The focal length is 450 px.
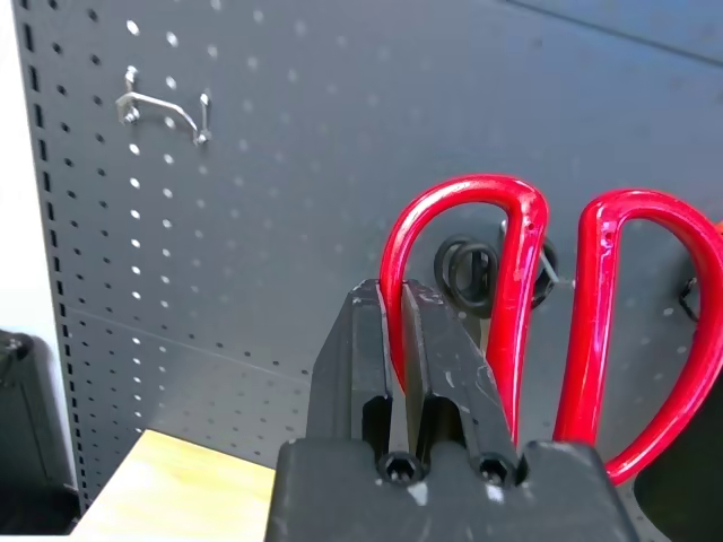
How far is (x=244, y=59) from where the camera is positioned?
9.93 inches

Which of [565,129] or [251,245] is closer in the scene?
[565,129]

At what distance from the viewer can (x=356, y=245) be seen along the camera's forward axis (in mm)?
299

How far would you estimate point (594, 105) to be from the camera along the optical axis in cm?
23.7

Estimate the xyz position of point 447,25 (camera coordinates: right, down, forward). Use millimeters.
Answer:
(45, -128, 229)

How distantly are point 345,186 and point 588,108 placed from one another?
0.469ft

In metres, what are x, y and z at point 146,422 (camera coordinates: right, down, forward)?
(-0.206, 0.145, 0.426)

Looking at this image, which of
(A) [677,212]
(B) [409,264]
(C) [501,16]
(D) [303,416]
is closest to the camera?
(A) [677,212]

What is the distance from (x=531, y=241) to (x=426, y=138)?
165 mm

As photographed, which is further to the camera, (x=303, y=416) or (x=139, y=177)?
(x=303, y=416)

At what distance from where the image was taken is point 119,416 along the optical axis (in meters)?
0.428

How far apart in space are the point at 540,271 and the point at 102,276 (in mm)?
319

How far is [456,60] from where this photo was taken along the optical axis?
9.29 inches

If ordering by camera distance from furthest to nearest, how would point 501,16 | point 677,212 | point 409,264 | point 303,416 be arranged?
1. point 303,416
2. point 409,264
3. point 501,16
4. point 677,212

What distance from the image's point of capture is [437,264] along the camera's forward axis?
0.264 meters

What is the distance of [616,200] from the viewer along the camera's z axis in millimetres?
110

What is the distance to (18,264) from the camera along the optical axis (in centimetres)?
53.5

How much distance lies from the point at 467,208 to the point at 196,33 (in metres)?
0.186

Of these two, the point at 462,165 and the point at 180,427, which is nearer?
the point at 462,165

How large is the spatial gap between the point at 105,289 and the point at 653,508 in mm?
400

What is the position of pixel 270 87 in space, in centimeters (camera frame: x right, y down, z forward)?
(-5.2, -10.7, 25.8)

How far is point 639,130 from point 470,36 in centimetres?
10.5

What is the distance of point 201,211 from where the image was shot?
1.004 ft
